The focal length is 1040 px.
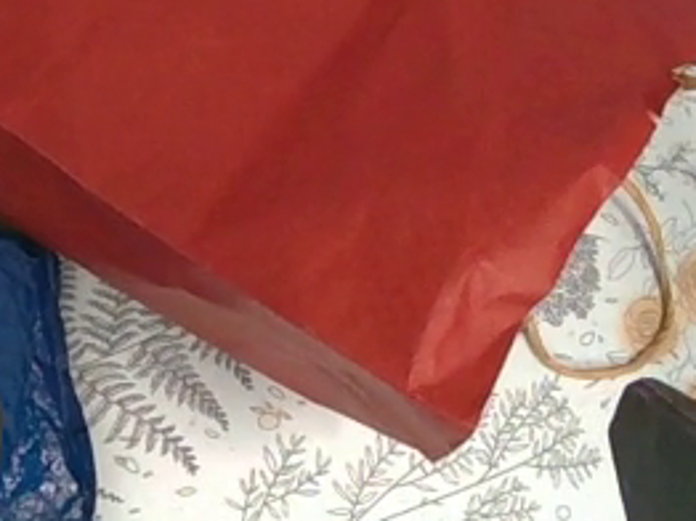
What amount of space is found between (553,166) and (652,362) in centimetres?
22.7

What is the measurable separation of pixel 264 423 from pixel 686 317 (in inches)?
7.91

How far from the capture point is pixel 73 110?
0.812ft

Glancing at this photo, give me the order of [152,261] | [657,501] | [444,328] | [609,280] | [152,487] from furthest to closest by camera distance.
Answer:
[609,280] > [152,487] > [152,261] > [444,328] > [657,501]

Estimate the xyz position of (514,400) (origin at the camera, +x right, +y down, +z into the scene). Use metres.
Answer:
(0.067, 0.057, 0.423)

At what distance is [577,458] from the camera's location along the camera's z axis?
1.397 ft

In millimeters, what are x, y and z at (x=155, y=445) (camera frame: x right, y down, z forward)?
(-69, 66, 369)

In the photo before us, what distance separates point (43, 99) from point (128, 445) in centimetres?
15.8

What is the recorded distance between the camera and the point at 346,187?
0.811 ft

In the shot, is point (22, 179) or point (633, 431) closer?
point (633, 431)

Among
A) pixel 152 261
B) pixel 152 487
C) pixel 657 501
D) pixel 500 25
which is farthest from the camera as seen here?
pixel 152 487

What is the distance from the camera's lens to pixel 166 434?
371 millimetres

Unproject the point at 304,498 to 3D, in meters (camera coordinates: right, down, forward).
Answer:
(-0.016, 0.088, 0.382)

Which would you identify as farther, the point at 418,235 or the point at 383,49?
the point at 383,49

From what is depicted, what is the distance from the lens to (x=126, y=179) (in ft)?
0.79

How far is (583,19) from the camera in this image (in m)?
0.28

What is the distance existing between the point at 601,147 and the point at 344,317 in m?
0.08

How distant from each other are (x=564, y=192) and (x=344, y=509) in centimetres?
18.5

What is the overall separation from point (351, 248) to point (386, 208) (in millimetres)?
13

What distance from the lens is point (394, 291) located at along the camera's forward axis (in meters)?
0.24

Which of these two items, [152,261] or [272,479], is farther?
[272,479]

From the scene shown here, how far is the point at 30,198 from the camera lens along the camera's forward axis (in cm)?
27.6

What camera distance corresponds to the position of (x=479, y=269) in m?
0.24
